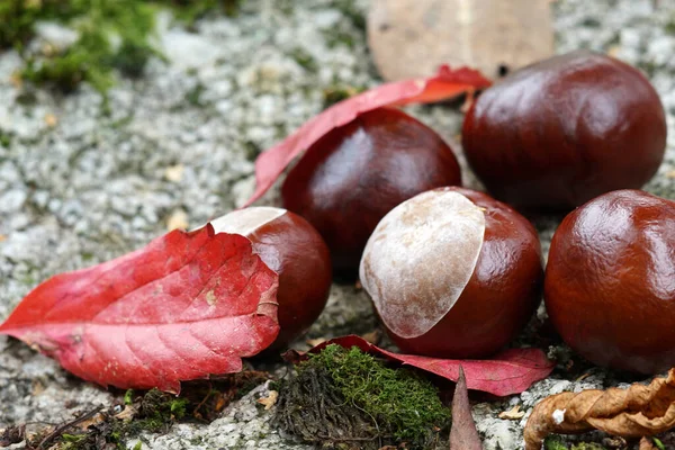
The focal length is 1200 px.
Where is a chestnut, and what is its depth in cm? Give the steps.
Location: (566, 132)
Edge pixels: (465, 152), (663, 114)
Size in the image = √((663 − 465)² + (152 − 114)²) = 202 px
True size ≈ 3.6 cm
Distance = focal length × true size / size in the image = 1200 × 3.6 / 202 = 21.4 cm
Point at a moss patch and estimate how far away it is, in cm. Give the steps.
Location: (360, 402)
Edge pixels: (281, 393), (448, 413)
Size in the image = √((448 − 281)² + (413 − 393)²) = 168 px
True size ≈ 2.5 cm
Distance = focal length × true size / size in the image = 1200 × 2.5 / 168 = 17.9 cm
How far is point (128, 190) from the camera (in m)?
0.250
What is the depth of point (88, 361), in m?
0.201
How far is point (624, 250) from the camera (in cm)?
17.8
